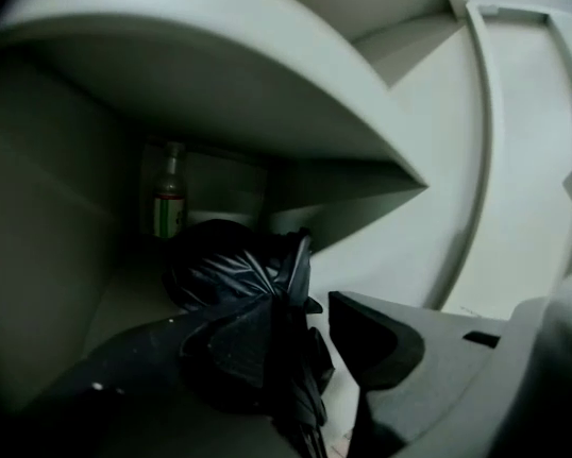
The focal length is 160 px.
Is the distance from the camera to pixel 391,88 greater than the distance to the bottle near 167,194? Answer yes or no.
No
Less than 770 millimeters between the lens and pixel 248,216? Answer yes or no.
Yes
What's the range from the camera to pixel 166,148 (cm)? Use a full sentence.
From the lens, pixel 166,148 is about 23.0 centimeters away.
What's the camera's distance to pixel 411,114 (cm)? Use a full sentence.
In camera coordinates, pixel 411,114 has a depth of 11.6 centimeters.
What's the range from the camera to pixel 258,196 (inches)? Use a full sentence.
From where the picture was taken, pixel 258,196 is about 15.8 inches away.
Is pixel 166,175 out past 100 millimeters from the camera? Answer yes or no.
Yes
